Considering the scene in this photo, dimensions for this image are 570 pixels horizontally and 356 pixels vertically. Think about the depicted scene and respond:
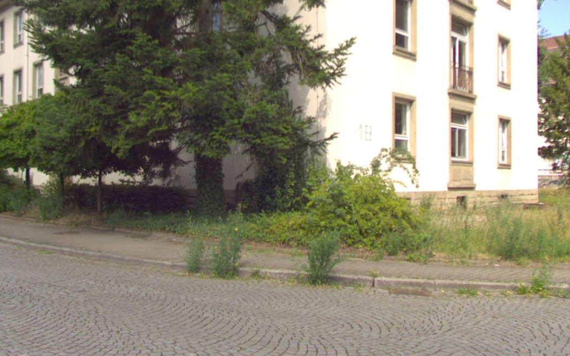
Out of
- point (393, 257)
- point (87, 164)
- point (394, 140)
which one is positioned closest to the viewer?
point (393, 257)

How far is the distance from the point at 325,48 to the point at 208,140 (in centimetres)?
352

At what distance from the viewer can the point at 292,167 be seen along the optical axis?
16.2m

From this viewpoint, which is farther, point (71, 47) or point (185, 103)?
point (71, 47)

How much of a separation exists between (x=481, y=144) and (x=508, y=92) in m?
3.80

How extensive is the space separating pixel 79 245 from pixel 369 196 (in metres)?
6.75

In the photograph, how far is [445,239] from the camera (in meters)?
10.9

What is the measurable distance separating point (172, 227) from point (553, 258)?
8.14 m

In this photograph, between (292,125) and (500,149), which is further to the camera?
(500,149)

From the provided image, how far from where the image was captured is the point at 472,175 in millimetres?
22136

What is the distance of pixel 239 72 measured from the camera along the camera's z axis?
37.6 feet

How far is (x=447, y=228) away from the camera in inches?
416

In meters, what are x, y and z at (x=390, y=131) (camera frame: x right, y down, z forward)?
(3.39, -1.47, 17.76)

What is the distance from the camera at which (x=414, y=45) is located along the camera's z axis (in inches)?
741

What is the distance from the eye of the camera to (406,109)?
18.9m

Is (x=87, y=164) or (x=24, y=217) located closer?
(x=87, y=164)

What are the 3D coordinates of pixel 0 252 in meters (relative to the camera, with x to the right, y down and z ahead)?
(-6.57, 1.68, 12.20)

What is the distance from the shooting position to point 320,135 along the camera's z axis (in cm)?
1444

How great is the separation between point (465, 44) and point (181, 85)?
1444 cm

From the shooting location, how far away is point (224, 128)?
11611mm

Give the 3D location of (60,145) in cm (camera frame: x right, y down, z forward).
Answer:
(-553, -77, 1302)

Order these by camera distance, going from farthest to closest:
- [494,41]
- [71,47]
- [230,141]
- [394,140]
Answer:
[494,41], [394,140], [71,47], [230,141]

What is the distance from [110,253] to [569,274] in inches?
332
